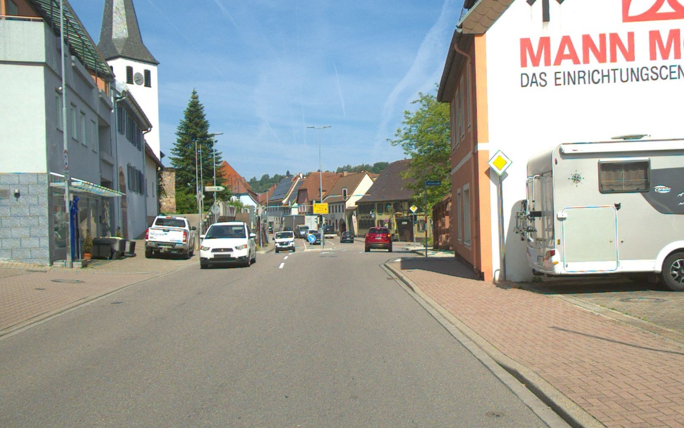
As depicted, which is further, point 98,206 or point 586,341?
point 98,206

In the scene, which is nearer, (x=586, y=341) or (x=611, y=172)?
(x=586, y=341)

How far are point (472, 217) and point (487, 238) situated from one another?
119 centimetres

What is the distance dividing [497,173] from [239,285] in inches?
266

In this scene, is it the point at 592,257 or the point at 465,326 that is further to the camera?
the point at 592,257

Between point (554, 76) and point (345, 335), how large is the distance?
9820 mm

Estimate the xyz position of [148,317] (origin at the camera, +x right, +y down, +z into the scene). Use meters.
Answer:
(-3.27, 1.67, 11.54)

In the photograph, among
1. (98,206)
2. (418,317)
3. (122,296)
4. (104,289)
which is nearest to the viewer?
(418,317)

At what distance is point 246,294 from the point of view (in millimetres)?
14313

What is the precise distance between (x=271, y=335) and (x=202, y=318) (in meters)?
2.34

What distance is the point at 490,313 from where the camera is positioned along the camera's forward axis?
1095 centimetres

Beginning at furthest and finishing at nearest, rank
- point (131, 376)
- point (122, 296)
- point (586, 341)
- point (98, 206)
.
point (98, 206) → point (122, 296) → point (586, 341) → point (131, 376)

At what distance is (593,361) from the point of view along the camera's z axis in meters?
6.80

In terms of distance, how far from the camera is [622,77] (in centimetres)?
1594

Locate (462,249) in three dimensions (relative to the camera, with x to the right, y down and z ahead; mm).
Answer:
(3835, 1068, 21441)

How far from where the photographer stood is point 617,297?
39.6 feet

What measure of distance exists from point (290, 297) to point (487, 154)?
6.07 meters

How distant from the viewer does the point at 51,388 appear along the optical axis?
6.60m

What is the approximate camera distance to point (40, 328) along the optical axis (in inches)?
430

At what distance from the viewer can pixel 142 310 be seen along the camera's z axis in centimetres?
1255

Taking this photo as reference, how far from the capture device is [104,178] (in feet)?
101

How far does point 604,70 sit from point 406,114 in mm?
28530

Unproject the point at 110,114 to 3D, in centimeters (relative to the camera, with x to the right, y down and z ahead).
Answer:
(-1116, -456, 3295)
